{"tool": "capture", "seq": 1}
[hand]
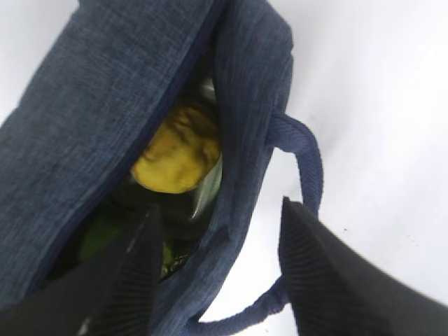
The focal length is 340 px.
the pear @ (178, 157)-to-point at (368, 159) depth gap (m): 0.13
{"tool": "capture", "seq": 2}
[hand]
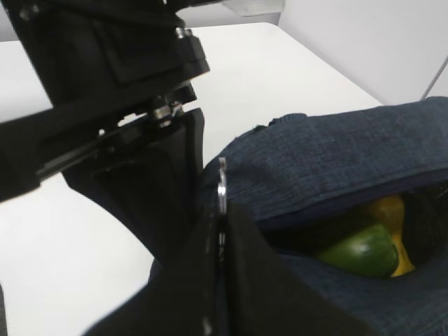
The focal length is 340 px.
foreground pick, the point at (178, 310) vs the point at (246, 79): point at (178, 310)
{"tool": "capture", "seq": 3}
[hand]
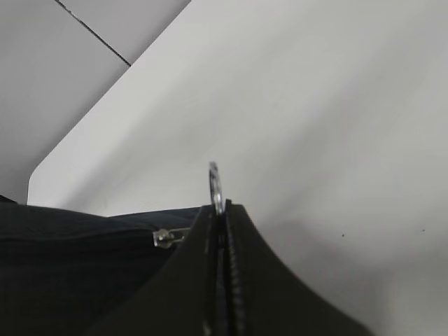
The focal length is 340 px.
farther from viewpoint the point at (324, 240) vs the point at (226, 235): point at (324, 240)
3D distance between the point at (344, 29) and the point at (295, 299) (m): 0.38
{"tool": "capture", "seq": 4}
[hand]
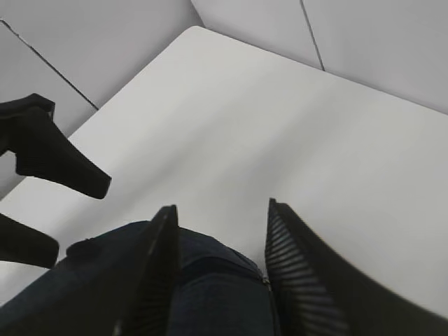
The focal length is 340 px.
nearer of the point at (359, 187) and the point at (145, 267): point at (145, 267)
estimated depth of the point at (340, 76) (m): 0.52
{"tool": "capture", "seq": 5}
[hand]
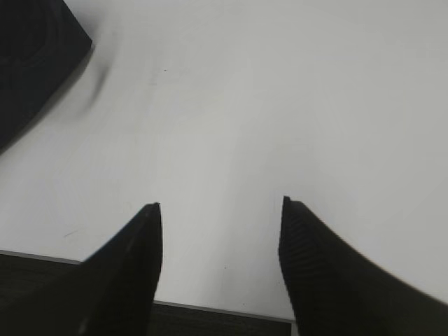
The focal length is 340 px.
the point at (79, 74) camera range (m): 0.48
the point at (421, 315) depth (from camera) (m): 0.06
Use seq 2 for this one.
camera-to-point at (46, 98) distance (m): 0.52
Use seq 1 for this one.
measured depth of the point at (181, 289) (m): 0.16
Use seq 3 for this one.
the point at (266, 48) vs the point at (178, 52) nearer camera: point at (266, 48)
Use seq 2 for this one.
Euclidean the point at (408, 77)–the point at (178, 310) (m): 0.64
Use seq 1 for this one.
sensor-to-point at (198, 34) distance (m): 0.15
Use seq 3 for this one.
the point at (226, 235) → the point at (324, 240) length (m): 0.18
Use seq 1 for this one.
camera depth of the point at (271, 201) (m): 0.34
